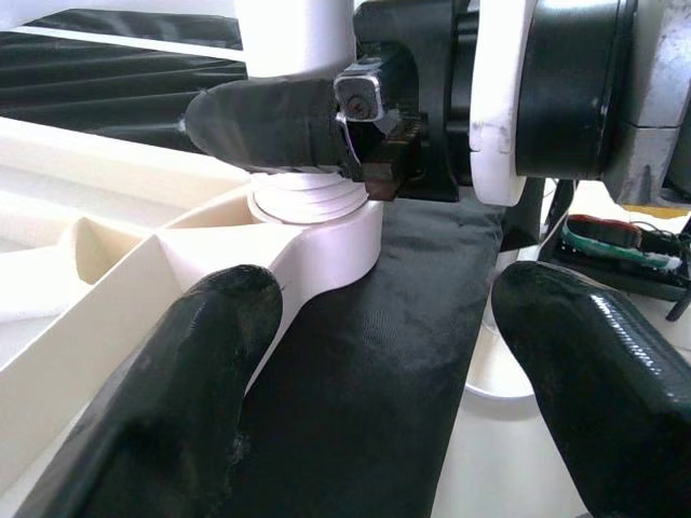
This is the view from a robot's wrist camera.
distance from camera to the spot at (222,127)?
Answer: 134 mm
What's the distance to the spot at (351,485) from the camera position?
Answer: 137 mm
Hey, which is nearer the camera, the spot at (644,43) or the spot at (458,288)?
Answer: the spot at (644,43)
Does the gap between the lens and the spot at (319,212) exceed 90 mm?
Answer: yes
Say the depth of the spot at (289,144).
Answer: 120 mm
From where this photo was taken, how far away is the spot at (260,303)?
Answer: 89 mm
